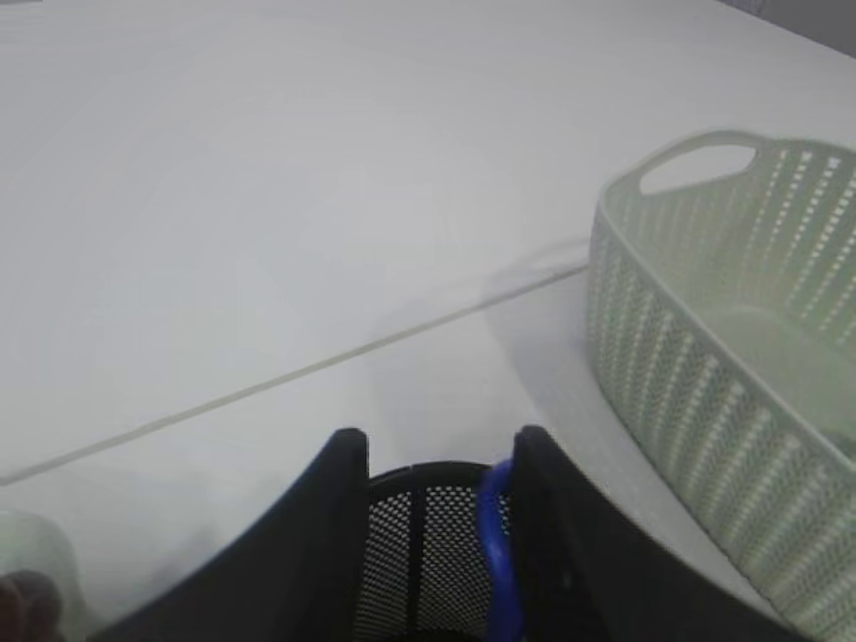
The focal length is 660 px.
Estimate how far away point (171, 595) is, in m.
0.07
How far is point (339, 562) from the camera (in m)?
0.09
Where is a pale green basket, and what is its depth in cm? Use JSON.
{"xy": [724, 277], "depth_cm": 35.3}
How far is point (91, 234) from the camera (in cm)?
38.9
